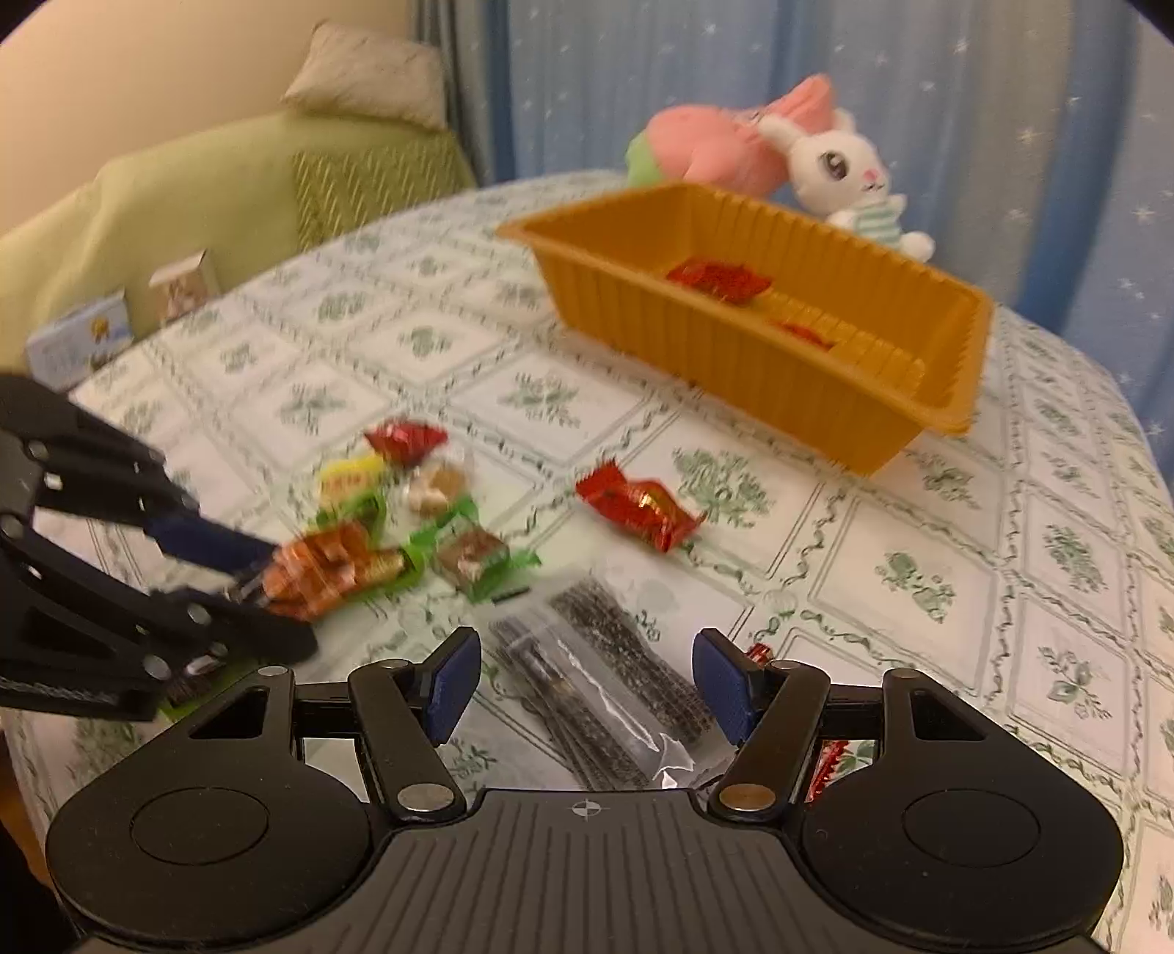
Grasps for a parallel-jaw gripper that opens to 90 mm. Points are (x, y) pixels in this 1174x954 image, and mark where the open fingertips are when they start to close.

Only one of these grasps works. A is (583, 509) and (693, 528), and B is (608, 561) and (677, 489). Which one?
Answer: B

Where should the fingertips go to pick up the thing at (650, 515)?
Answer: [[572, 478], [710, 561]]

